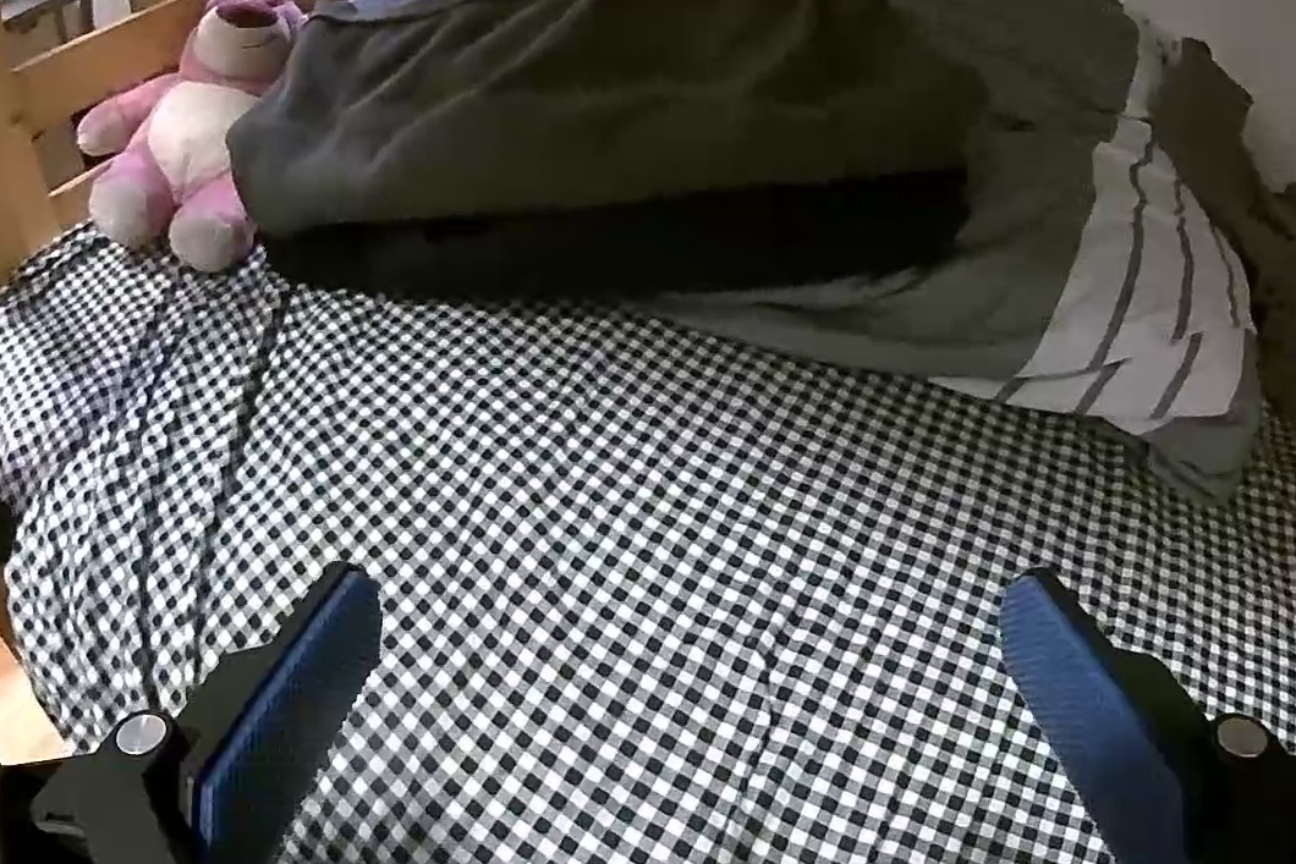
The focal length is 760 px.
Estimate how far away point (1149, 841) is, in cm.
6.3
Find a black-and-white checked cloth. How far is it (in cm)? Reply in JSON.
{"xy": [690, 794], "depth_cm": 30.2}
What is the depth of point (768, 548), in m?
0.402
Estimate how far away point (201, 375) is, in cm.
44.7
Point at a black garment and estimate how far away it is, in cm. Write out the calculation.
Position in the image: (757, 237)
Edge pixels: (611, 207), (620, 297)
Apparent span = √((620 − 611)² + (297 − 207)²) = 90 px
Physical span ≈ 6.0 cm
Depth = focal length × physical span ÷ apparent span = 760 × 6.0 ÷ 90 = 50.7 cm
